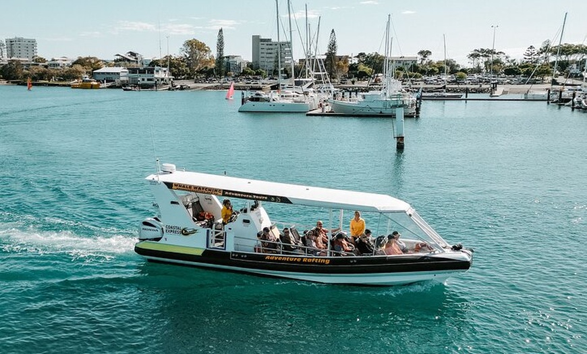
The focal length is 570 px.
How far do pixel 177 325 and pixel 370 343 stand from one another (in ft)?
20.6

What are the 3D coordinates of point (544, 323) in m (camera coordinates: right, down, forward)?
(8.43, 4.93, 19.27)

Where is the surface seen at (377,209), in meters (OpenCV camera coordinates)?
(3.00, 1.14, 20.47)

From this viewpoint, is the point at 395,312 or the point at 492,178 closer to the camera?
the point at 395,312

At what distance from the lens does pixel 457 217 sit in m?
31.6

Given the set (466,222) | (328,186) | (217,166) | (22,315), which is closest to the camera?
(22,315)

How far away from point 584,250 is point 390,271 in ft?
37.7

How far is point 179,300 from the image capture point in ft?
67.4

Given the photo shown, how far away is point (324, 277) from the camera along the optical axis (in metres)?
21.3

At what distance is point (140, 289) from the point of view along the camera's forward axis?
21.4 m

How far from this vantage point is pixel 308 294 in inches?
825

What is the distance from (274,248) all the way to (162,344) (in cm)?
593

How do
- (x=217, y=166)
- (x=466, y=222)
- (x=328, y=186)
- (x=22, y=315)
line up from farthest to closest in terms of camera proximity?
1. (x=217, y=166)
2. (x=328, y=186)
3. (x=466, y=222)
4. (x=22, y=315)

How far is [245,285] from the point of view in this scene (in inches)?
848

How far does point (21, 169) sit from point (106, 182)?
8269mm

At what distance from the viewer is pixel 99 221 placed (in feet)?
95.8

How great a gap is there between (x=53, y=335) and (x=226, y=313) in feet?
17.9

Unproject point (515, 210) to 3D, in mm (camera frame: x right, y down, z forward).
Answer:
(12925, 1942, 33312)

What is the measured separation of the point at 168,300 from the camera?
20578 mm

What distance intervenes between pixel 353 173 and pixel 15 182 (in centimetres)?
2404

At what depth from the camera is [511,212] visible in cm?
3288

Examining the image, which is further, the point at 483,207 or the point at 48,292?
the point at 483,207
